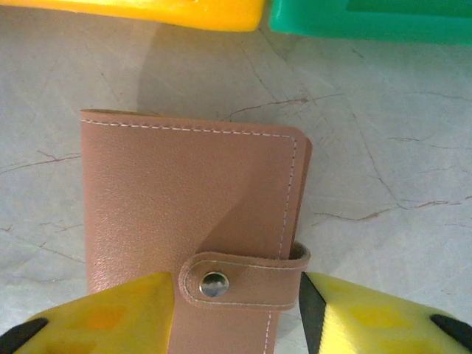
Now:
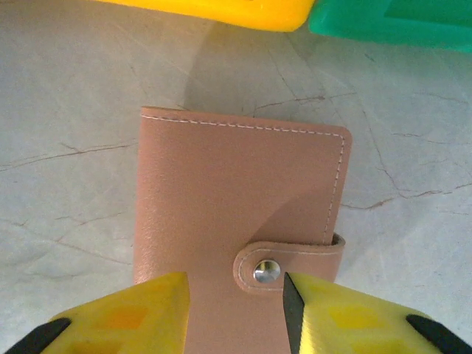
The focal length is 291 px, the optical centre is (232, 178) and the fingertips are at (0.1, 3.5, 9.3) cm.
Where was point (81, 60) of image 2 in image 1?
[52, 67]
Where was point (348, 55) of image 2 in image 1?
[334, 54]
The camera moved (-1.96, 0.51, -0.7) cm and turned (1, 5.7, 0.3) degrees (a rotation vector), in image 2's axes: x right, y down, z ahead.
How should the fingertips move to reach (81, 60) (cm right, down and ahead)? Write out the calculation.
Same point in image 1: (52, 67)
Lens distortion: small
Without the rotation = (52, 67) rotated by (-1, -5.7, -0.3) degrees = (10, 66)
Shift in x = 10 − 81 = -71 px
Pixels from centre = 10 − 232 = -222 px
Depth = (focal length × move right − pixels from centre × move ahead) ÷ shift = (291 × (-1.96) − (-222) × (-0.7)) ÷ (-71) = (-570.36 − 155.4) ÷ (-71) = -725.76 ÷ (-71) = 10.2 cm
Right of the camera = (x − centre x) × depth ÷ focal length = (81 − 232) × 10.2 ÷ 291 = -5.3 cm
Down from the camera = (y − centre y) × depth ÷ focal length = (60 − 178) × 10.2 ÷ 291 = -4.1 cm
Offset = (right, down, depth) − fingertips = (-5.3, -4.1, 10.2) − (0.1, 3.5, 9.3) = (-5.4, -7.6, 0.9) cm
Would closing now pinch that exact spot? no
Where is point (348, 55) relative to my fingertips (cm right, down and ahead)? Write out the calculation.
Same point in image 1: (334, 54)
Lens distortion: small
Without the rotation = (334, 54) rotated by (-1, -5.7, -0.3) degrees = (301, 63)
Shift in x = 301 − 348 = -47 px
Pixels from centre = 301 − 232 = 69 px
Depth = (focal length × move right − pixels from centre × move ahead) ÷ shift = (291 × (-1.96) − 69 × (-0.7)) ÷ (-47) = (-570.36 − (-48.3)) ÷ (-47) = -522.06 ÷ (-47) = 11.1 cm
Right of the camera = (x − centre x) × depth ÷ focal length = (348 − 232) × 11.1 ÷ 291 = 4.4 cm
Down from the camera = (y − centre y) × depth ÷ focal length = (55 − 178) × 11.1 ÷ 291 = -4.7 cm
Offset = (right, down, depth) − fingertips = (4.4, -4.7, 11.1) − (0.1, 3.5, 9.3) = (4.3, -8.2, 1.8) cm
Would closing now pinch that exact spot? no
